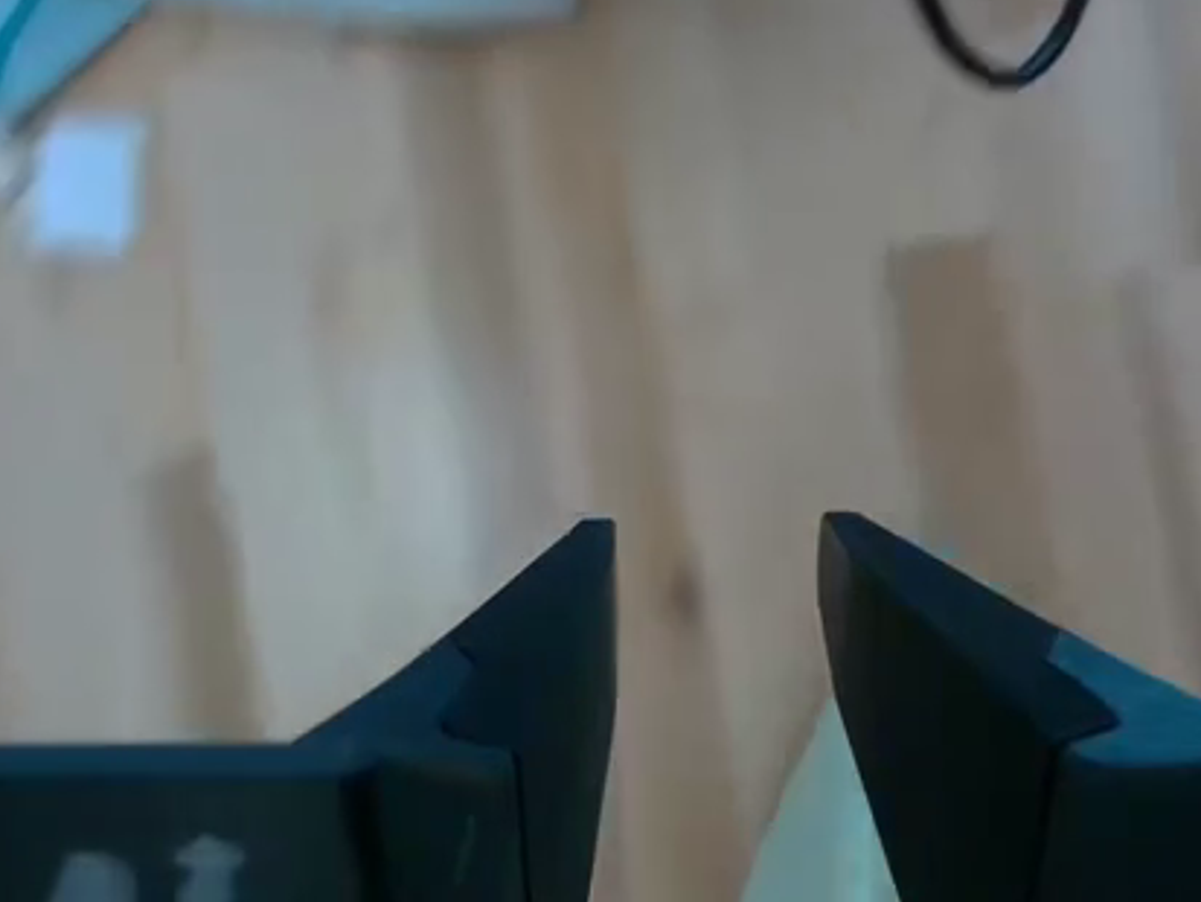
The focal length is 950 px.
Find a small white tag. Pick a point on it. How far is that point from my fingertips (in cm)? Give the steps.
Where the fingertips would meet: pixel (712, 559), depth ≈ 11.0 cm
Small white tag: pixel (82, 184), depth ≈ 36.5 cm
Ahead = object depth - fingertip depth = 36.5 - 11.0 = 25.5 cm
Right of the fingertips ≈ -22.2 cm
Down from the fingertips ≈ -10.1 cm
Total distance = √(ahead² + right² + down²) = √(25.5² + (-22.2)² + (-10.1)²) = 35.3 cm
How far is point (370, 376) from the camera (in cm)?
36.2
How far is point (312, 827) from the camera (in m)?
0.036
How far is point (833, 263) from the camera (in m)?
0.360
